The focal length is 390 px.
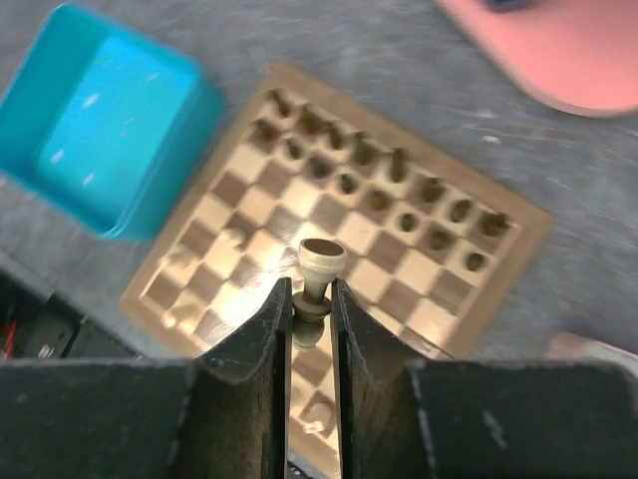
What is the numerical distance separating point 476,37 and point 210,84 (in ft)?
0.814

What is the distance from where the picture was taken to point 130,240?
408mm

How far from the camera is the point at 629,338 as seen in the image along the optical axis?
321 millimetres

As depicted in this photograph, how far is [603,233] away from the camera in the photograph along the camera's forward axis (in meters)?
0.332

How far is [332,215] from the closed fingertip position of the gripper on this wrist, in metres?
0.203

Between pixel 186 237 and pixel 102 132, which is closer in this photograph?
pixel 186 237

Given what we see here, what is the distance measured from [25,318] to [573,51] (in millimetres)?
583

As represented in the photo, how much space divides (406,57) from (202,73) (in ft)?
0.637

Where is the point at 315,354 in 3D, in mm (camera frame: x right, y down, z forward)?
(-2, 99, 339)

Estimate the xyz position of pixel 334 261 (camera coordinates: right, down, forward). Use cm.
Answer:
(0.6, 0.7, 13.1)

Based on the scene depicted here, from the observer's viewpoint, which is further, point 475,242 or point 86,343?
point 86,343

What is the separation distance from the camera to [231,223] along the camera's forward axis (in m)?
0.363

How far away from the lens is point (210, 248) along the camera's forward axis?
364 millimetres

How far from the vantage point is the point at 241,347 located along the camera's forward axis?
8.4 centimetres

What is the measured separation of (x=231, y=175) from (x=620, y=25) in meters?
0.354

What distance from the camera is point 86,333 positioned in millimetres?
403

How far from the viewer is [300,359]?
13.41 inches

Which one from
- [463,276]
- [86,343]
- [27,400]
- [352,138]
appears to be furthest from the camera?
[86,343]

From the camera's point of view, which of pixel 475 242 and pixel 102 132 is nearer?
pixel 475 242

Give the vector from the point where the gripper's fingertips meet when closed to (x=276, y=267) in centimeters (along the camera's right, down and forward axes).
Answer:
(-3.4, 0.7, 20.2)

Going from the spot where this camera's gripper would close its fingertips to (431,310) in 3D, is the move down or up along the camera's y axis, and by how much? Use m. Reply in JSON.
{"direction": "down", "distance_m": 0.041}

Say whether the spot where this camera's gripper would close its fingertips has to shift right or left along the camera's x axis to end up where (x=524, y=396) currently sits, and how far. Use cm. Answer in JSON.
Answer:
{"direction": "right", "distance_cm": 2.0}

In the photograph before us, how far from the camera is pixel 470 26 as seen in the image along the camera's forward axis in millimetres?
344

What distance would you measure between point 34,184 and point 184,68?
20.3 cm

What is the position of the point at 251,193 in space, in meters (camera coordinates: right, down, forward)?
(-0.061, -0.044, 0.362)

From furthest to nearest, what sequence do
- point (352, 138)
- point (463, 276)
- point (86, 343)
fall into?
point (86, 343) → point (352, 138) → point (463, 276)

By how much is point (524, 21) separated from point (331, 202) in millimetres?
227
